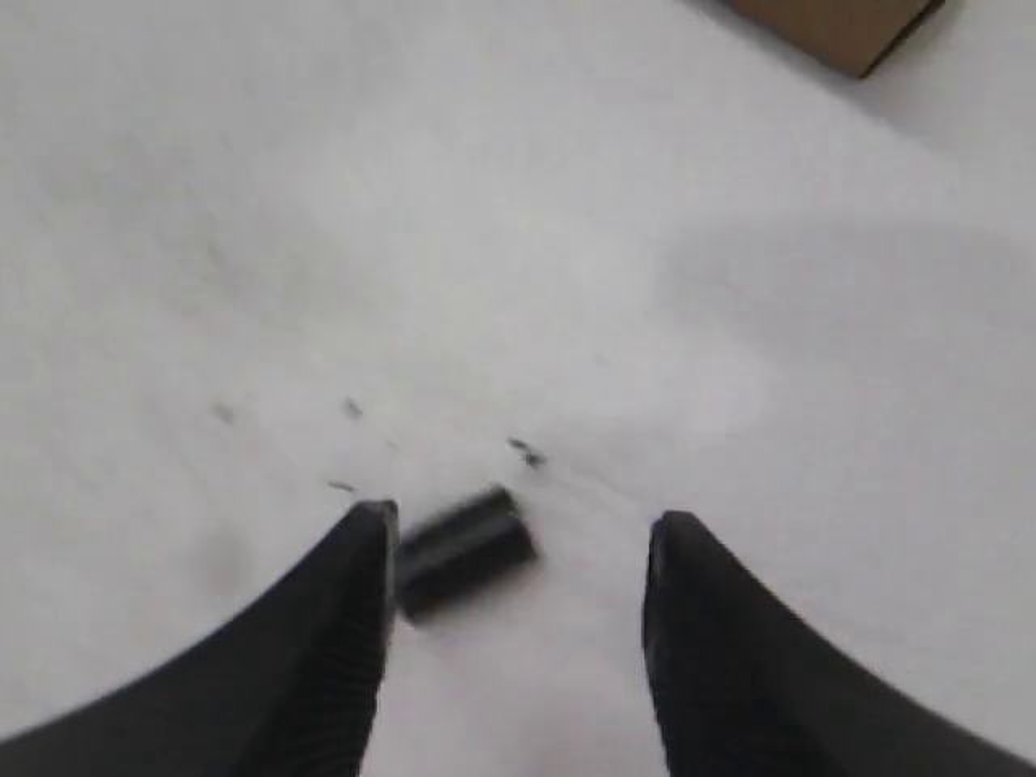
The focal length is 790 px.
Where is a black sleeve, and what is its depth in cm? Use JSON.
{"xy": [465, 551], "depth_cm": 18.5}
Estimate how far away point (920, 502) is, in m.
0.19
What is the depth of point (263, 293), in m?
0.19
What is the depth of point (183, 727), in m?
0.06
